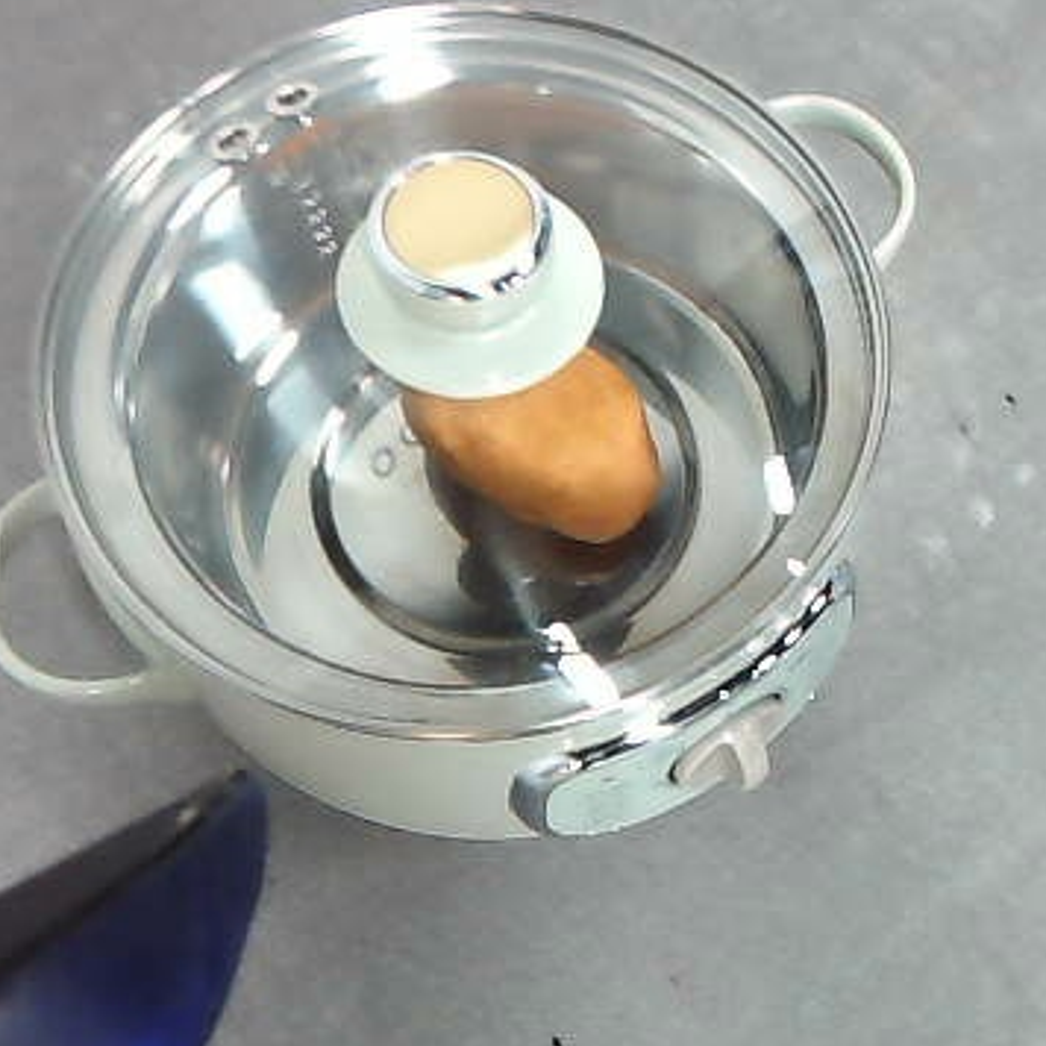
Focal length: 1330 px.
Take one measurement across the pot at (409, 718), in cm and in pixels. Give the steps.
True size ≈ 23.7 cm
Edge pixels: (51, 295), (847, 528)
Size in pixels = √((847 − 51)² + (528 − 295)²) = 829 px
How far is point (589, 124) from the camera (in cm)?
43.7
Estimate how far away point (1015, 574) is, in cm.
52.0
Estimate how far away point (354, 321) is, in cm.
35.0
